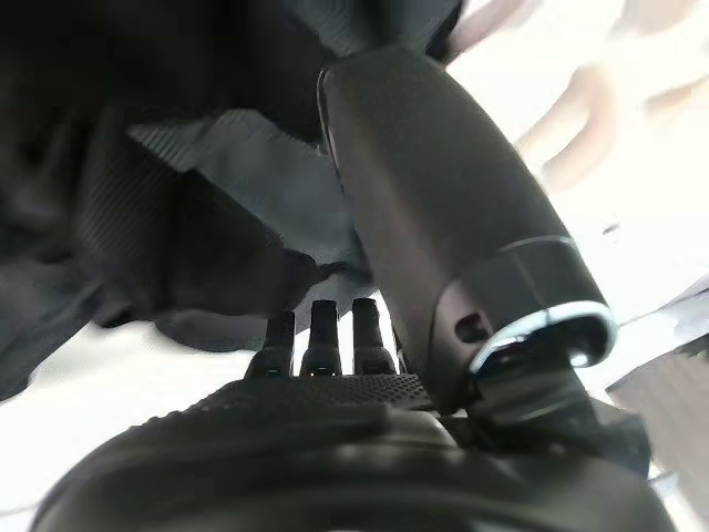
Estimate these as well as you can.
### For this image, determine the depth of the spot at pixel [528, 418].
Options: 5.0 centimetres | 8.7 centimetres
5.0 centimetres

